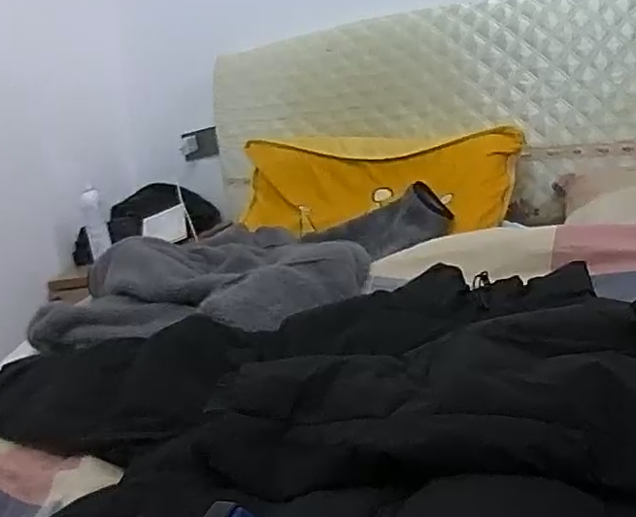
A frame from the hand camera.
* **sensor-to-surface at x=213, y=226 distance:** 1721 millimetres.
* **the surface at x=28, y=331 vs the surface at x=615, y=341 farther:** The surface at x=28, y=331.
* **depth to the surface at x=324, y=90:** 1399 millimetres.
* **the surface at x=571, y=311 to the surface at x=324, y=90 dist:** 1066 millimetres.
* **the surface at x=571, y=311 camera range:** 449 millimetres.
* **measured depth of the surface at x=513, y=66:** 1192 millimetres.
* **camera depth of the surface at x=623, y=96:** 1092 millimetres.
